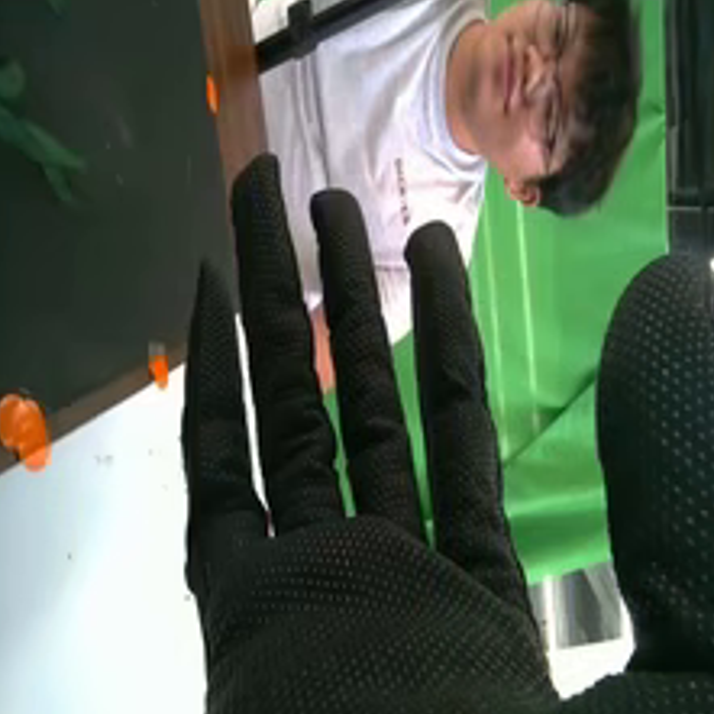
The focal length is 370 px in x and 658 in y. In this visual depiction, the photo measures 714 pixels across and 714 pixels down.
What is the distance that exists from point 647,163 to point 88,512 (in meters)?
1.813

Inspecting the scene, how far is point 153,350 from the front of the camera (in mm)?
238

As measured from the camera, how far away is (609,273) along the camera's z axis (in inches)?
55.77

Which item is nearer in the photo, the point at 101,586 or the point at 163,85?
the point at 101,586

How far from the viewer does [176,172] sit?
277 millimetres

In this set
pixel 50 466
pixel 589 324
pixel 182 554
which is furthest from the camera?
pixel 589 324

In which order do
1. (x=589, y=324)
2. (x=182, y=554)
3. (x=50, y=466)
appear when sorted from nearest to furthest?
(x=50, y=466)
(x=182, y=554)
(x=589, y=324)

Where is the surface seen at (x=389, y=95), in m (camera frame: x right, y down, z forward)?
(0.054, -0.246, 0.605)

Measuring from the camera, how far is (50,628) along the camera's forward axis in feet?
0.523

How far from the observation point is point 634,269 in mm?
1403

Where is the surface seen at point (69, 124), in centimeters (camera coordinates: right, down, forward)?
(-15.1, -6.9, 19.1)

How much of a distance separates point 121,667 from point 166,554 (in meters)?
0.045

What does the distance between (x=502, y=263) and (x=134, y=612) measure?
148.3cm

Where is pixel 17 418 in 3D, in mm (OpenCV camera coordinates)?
(-144, 15, 155)

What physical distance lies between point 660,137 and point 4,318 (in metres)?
1.871

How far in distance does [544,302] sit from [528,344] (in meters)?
0.113

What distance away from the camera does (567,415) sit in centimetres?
145.3

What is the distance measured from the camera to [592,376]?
1.432 m

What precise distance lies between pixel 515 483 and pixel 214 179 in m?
1.444

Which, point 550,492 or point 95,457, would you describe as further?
point 550,492

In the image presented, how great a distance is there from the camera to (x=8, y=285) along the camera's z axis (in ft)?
0.511

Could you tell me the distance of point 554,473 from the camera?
4.820 feet

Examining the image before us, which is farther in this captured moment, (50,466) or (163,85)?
(163,85)
